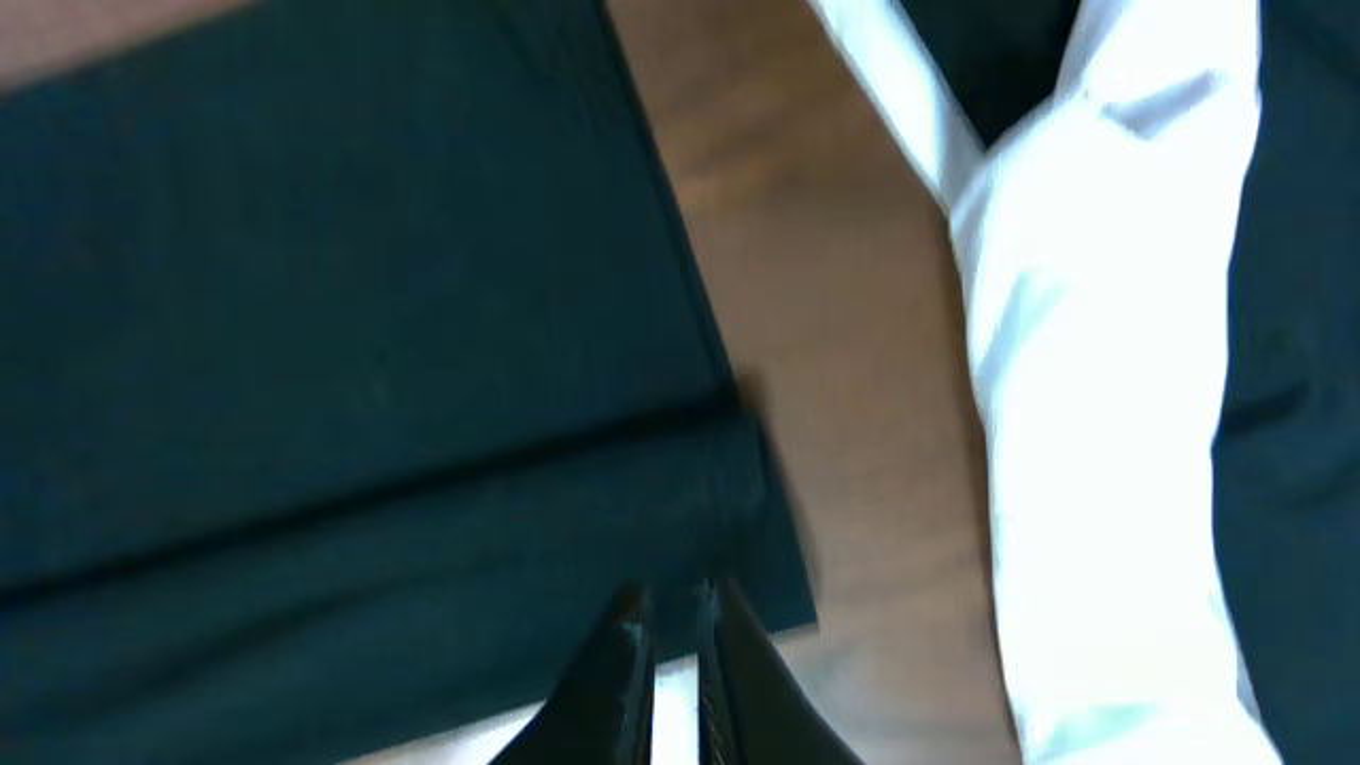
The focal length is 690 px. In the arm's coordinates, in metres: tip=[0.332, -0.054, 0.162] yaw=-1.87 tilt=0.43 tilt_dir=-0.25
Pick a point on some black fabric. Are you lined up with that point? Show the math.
Black fabric: pixel (375, 426)
Where the gripper would land: (685, 469)
Error right in the image: about -0.122 m
Error up in the image: about 0.016 m
Image right, in the arm's axes = (cos(yaw), sin(yaw)) = (cos(-1.87), sin(-1.87)) = (-0.295, -0.956)
Image up, in the arm's axes = (-sin(yaw), cos(yaw)) = (0.956, -0.295)
Move = error right * image right + error up * image up = -0.122 * (-0.295, -0.956) + 0.016 * (0.956, -0.295) = (0.051, 0.112) m
Goal = tip + move = (0.332, -0.054) + (0.051, 0.112) = (0.383, 0.058) m
Length of the move = sqrt(0.051^2 + 0.112^2) = 0.123 m
Lined up (within 0.02 m)? 0.123 >= 0.02, so no
